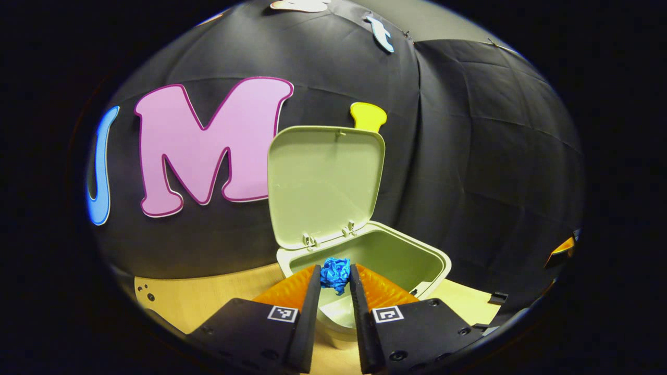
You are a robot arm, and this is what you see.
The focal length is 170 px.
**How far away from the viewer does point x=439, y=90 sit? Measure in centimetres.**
Around 54.5 cm.

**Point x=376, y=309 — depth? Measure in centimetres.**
I'd estimate 6.1 cm.

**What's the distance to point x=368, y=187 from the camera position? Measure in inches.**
I'd estimate 10.9 in.

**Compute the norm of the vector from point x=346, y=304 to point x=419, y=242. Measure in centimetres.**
About 27.4 cm.

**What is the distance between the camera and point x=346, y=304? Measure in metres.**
Close to 0.331 m.

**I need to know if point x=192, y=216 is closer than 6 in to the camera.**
No

